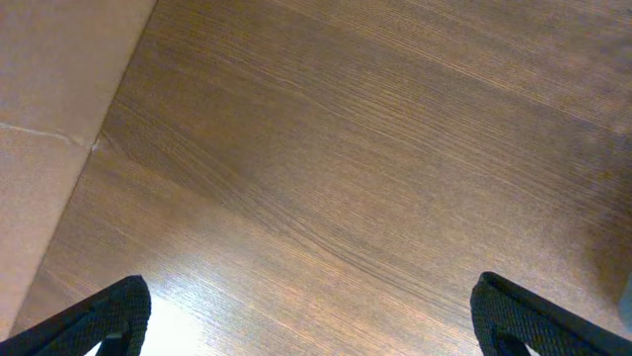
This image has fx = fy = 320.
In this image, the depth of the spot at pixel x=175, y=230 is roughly 439 millimetres.
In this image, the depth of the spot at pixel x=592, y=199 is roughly 358 millimetres.
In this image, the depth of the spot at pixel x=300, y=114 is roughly 421 millimetres.
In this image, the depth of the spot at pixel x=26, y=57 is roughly 357 millimetres.
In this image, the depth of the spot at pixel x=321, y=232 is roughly 406 millimetres.
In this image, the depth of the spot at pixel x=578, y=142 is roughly 364 millimetres.
